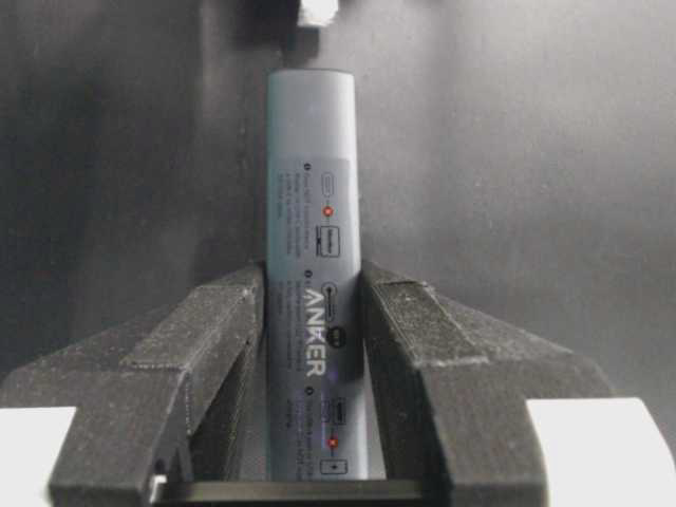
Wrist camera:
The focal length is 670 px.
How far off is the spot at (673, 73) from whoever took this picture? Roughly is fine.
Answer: 20cm
